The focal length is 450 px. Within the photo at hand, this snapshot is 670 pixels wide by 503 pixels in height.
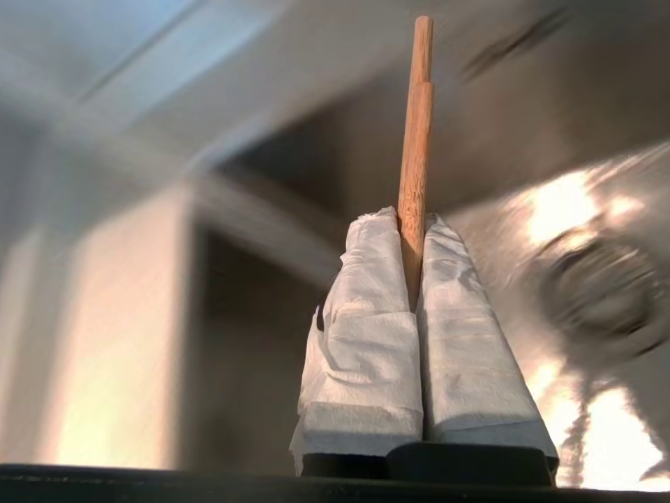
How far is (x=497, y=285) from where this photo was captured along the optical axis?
16.67 inches

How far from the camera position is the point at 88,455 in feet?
1.12

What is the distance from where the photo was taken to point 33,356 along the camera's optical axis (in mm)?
393

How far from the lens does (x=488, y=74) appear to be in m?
0.32

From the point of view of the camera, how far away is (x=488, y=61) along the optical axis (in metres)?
0.31

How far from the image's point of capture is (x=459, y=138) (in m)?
0.38

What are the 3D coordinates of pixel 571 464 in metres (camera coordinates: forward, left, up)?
(0.335, -0.184, -0.165)

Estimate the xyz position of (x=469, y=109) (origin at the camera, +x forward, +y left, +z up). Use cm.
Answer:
(35.0, -10.7, 11.3)

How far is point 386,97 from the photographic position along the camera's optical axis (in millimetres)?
337

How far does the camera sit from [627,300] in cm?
35.4

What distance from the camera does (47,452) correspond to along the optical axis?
370 mm
